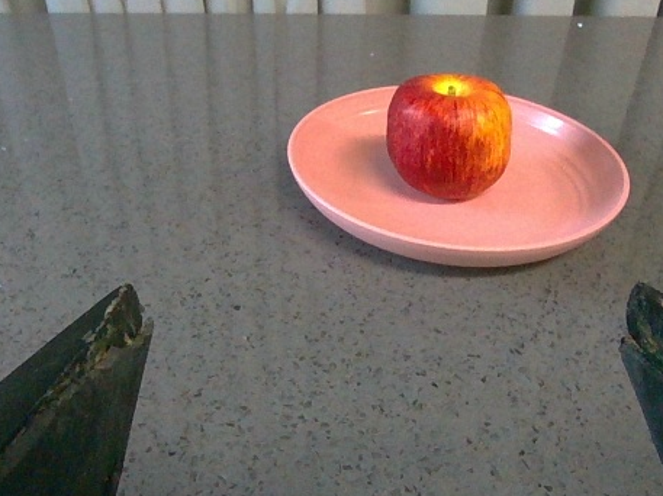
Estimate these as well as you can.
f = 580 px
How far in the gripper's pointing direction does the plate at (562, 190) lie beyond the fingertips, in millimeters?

208 millimeters.

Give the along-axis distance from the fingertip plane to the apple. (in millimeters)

191 millimeters.

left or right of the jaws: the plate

Right.

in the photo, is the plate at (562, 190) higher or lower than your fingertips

Higher.

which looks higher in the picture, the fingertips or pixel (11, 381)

The fingertips.

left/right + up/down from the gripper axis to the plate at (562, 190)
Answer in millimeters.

132 millimeters to the right and 109 millimeters down.

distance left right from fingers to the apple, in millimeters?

56 millimeters to the right.

